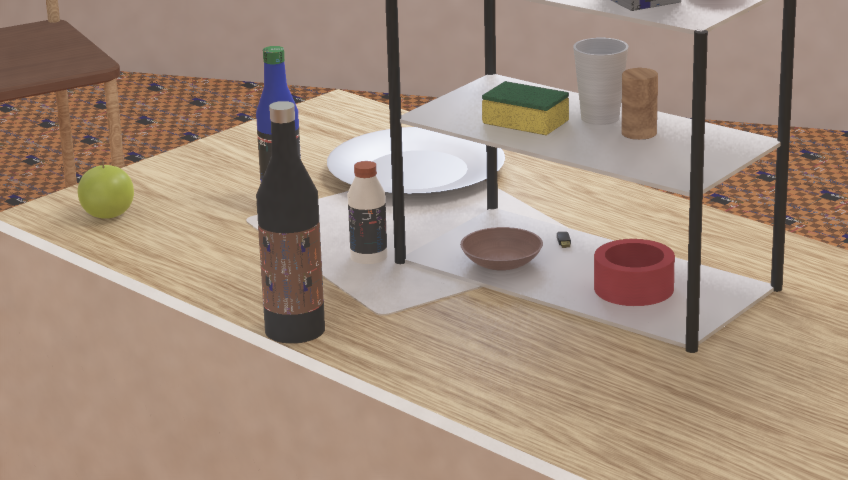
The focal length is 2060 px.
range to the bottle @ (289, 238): 2.5 metres
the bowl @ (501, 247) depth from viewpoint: 2.8 metres
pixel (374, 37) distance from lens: 5.6 metres
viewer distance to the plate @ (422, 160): 3.1 metres
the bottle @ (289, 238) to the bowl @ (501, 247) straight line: 0.4 metres
